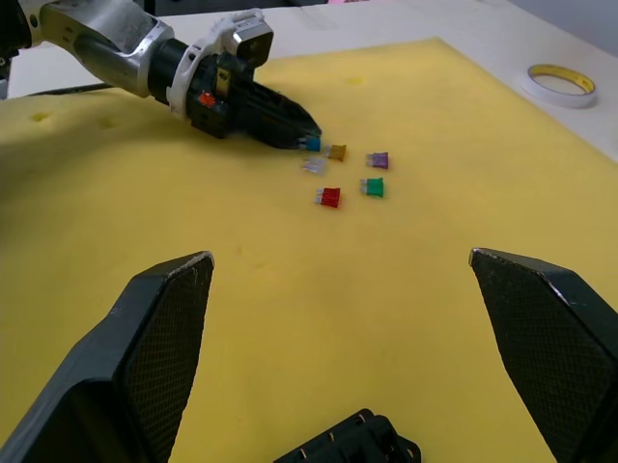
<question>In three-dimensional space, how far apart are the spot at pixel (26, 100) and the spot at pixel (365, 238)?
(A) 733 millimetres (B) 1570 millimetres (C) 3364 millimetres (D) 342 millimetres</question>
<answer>(D) 342 millimetres</answer>
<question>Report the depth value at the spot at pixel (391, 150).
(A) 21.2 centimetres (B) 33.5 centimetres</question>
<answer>(B) 33.5 centimetres</answer>
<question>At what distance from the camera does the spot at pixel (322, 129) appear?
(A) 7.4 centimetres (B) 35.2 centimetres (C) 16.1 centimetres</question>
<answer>(B) 35.2 centimetres</answer>
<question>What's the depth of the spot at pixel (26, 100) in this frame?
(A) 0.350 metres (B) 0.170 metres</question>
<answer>(A) 0.350 metres</answer>
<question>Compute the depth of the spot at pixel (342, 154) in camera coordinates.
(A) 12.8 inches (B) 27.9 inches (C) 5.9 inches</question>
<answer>(A) 12.8 inches</answer>
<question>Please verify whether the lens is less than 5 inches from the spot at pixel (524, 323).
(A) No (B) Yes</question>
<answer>(B) Yes</answer>
